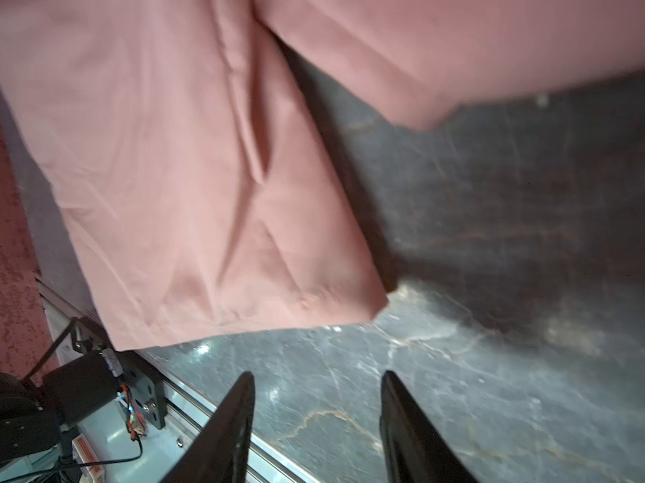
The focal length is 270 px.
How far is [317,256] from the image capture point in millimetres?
125

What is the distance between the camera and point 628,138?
3.24 inches

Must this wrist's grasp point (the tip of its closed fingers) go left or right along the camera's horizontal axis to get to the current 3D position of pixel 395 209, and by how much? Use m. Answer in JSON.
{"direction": "right", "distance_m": 0.037}

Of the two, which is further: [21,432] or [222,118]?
[21,432]

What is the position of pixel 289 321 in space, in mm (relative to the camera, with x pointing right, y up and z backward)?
(-17, -39, -141)

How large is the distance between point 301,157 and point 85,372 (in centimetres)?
34.3

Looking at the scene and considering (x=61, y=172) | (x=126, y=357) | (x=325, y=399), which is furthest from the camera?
(x=126, y=357)

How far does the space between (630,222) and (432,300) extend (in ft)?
0.216

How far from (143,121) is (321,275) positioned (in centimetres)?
14.7

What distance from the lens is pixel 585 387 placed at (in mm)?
103

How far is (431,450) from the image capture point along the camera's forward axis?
64 mm

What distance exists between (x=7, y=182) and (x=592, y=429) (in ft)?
2.405

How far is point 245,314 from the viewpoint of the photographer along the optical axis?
0.151 meters

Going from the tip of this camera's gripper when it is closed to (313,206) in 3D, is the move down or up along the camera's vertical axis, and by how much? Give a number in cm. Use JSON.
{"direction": "up", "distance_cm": 6.3}

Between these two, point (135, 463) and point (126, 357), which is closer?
point (126, 357)

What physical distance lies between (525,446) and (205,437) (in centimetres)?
13.0

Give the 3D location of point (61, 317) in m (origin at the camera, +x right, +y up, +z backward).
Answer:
(-0.447, -0.122, -0.452)

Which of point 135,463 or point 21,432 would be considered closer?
point 21,432

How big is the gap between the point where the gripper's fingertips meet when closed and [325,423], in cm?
10.3

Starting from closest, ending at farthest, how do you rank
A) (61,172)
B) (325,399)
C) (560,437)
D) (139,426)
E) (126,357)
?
1. (560,437)
2. (325,399)
3. (61,172)
4. (126,357)
5. (139,426)

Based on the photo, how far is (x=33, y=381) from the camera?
0.865 ft

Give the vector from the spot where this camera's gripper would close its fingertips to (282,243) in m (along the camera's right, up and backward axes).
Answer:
(-0.015, 0.047, -0.033)

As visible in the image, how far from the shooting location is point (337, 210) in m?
0.120

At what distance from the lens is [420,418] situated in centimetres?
7.3

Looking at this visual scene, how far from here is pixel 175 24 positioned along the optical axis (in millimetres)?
104

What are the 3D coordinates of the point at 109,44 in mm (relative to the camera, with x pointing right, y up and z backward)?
(-134, 116, -163)

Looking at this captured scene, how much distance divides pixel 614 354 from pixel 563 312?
18 mm
